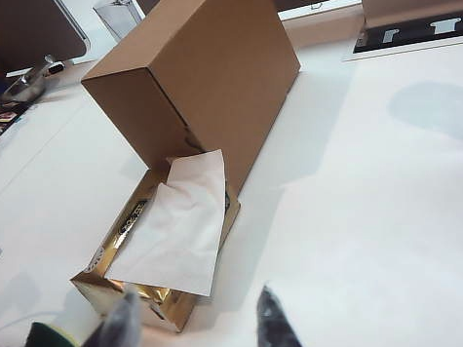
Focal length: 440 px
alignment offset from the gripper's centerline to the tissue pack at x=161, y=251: Left by 0.06m, down by 0.20m
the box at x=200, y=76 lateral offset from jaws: Left by 0.04m
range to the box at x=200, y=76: 0.42m
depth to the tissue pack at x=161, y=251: 0.37m
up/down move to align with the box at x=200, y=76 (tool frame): Down by 0.10m
